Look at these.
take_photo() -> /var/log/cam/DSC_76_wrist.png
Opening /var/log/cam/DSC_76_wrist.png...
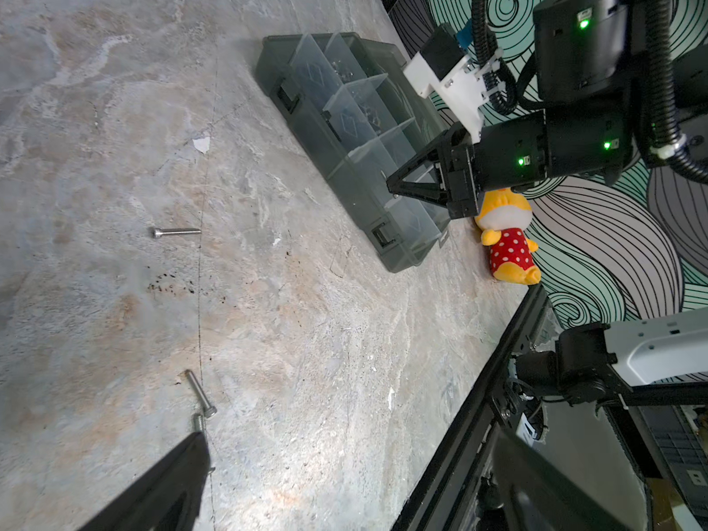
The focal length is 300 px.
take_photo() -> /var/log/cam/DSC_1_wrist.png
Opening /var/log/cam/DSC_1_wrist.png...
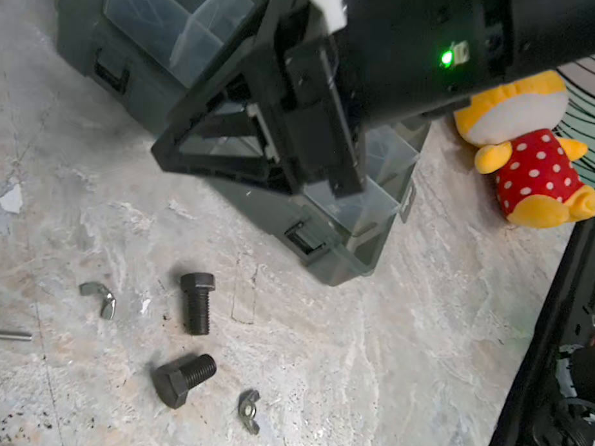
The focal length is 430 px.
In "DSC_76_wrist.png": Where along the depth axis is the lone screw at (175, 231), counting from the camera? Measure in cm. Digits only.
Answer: 24.9
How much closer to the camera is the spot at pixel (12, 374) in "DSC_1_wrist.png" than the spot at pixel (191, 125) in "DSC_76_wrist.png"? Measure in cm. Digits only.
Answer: 7.3
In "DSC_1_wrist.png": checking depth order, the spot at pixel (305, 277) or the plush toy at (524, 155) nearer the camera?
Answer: spot at pixel (305, 277)
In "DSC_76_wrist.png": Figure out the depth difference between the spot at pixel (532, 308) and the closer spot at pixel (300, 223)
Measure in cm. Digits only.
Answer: 30.0
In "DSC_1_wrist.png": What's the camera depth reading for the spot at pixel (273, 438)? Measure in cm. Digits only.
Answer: 30.0
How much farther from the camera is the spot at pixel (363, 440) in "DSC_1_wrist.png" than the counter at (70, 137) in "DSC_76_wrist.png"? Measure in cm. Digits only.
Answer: 11.4
